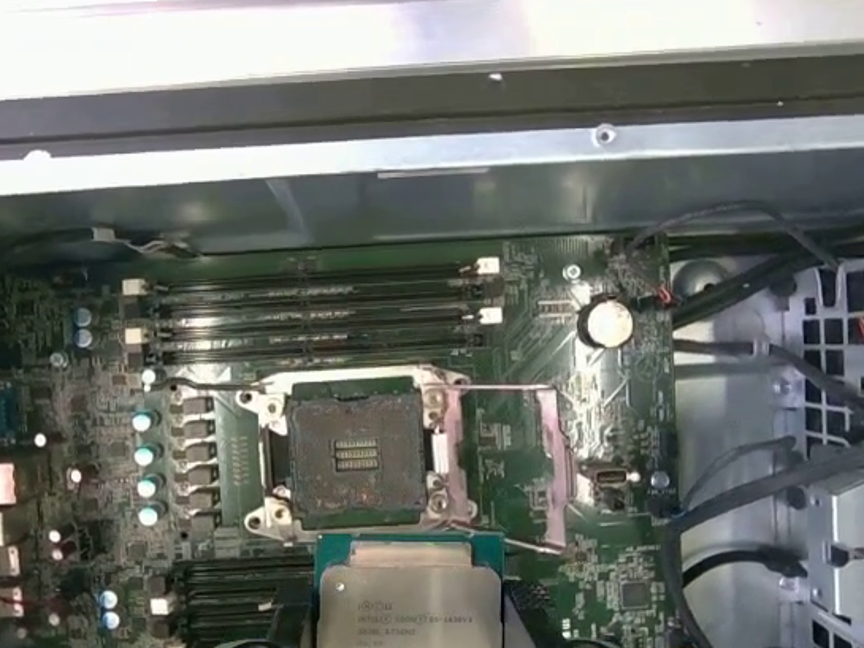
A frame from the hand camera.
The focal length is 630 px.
Quick check: width of the dark square socket?
=> roughly 0.058 metres
The dark square socket and the cpu: which of them is farther from the lens?
=> the dark square socket
i need the depth for the green motherboard
=> roughly 0.280 metres
